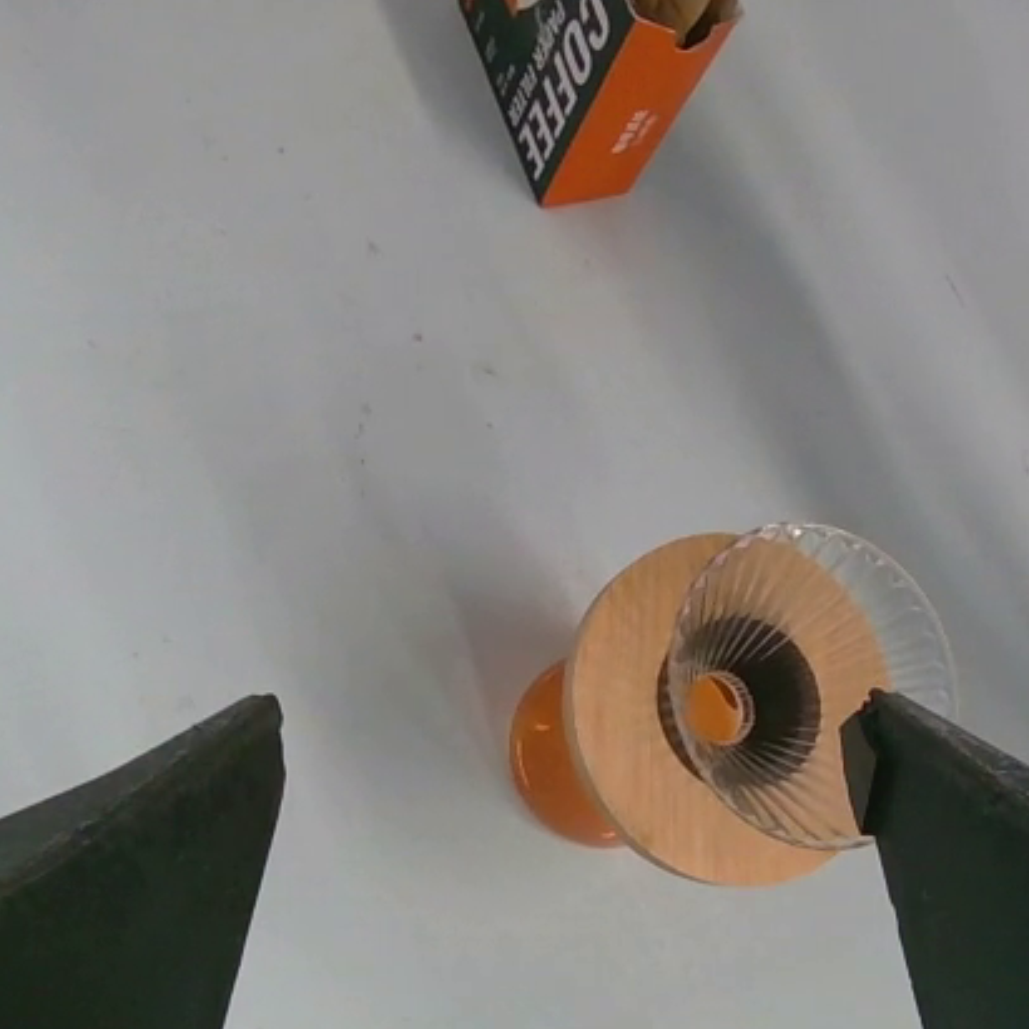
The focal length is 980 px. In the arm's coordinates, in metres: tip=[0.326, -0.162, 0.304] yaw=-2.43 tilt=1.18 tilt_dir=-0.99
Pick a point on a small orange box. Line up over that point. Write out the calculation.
Small orange box: pixel (593, 79)
Spot straight below the gripper: (370, 828)
Error right in the image: about 0.070 m
Error up in the image: about 0.326 m
Image right, in the arm's axes = (cos(yaw), sin(yaw)) = (cos(-2.43), sin(-2.43)) = (-0.757, -0.653)
Image up, in the arm's axes = (-sin(yaw), cos(yaw)) = (0.653, -0.757)
Move = error right * image right + error up * image up = 0.070 * (-0.757, -0.653) + 0.326 * (0.653, -0.757) = (0.160, -0.292) m
Target = tip + move = (0.326, -0.162) + (0.160, -0.292) = (0.486, -0.454) m
Distance to move = sqrt(0.160^2 + (-0.292)^2) = 0.333 m
Lined up already (within 0.02 m)? 0.333 >= 0.02, so no
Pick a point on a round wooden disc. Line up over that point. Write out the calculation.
Round wooden disc: pixel (656, 801)
Spot straight below the gripper: (370, 828)
Error right in the image: about 0.076 m
Error up in the image: about 0.002 m
Image right, in the arm's axes = (cos(yaw), sin(yaw)) = (cos(-2.43), sin(-2.43)) = (-0.757, -0.653)
Image up, in the arm's axes = (-sin(yaw), cos(yaw)) = (0.653, -0.757)
Move = error right * image right + error up * image up = 0.076 * (-0.757, -0.653) + 0.002 * (0.653, -0.757) = (-0.056, -0.051) m
Target = tip + move = (0.326, -0.162) + (-0.056, -0.051) = (0.270, -0.213) m
Distance to move = sqrt((-0.056)^2 + (-0.051)^2) = 0.076 m
Lined up already (within 0.02 m)? 0.076 >= 0.02, so no
